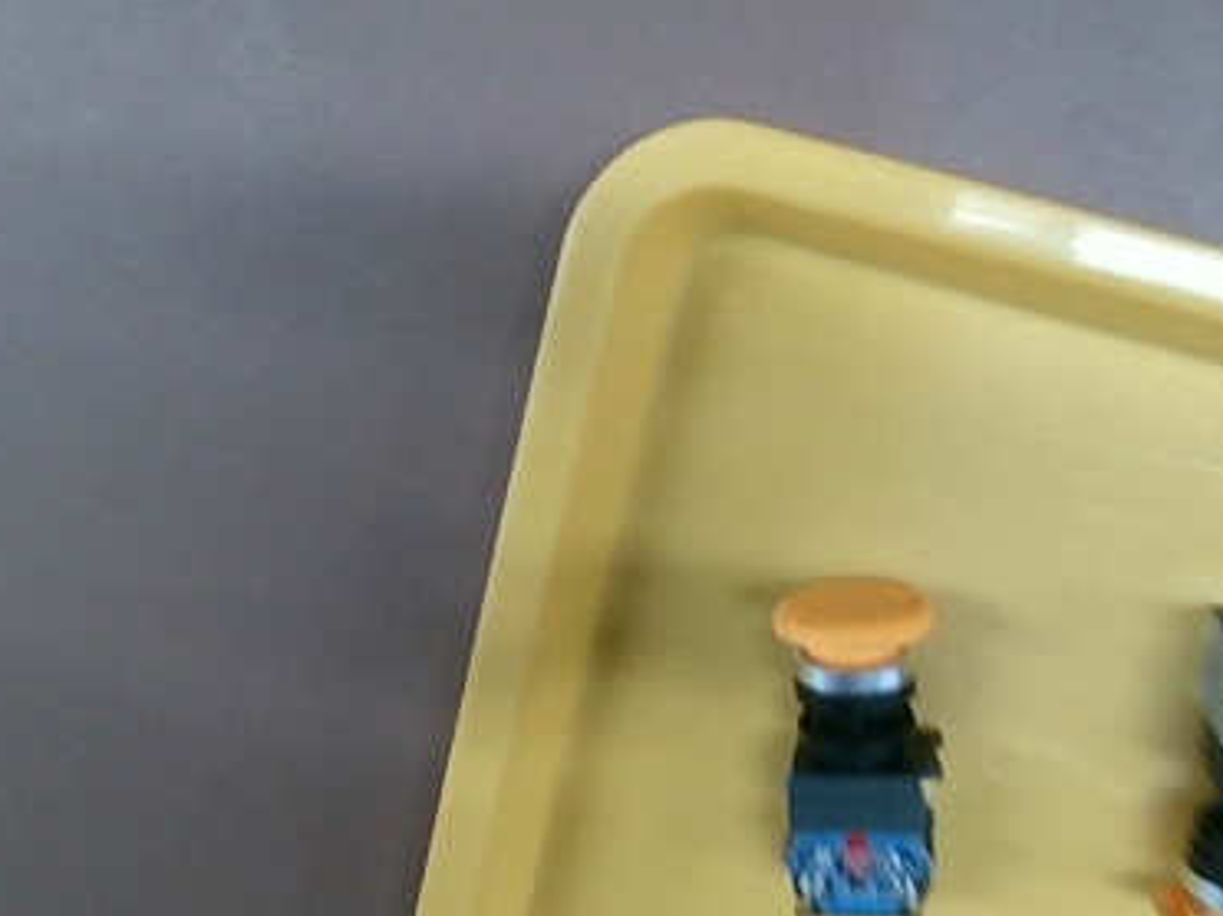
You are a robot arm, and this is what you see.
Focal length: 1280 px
The distance of the yellow-orange cap near (858, 624) from the yellow tray near (829, 360) is about 6.7 cm.
The yellow-orange cap near (858, 624) is roughly 3.7 cm across.
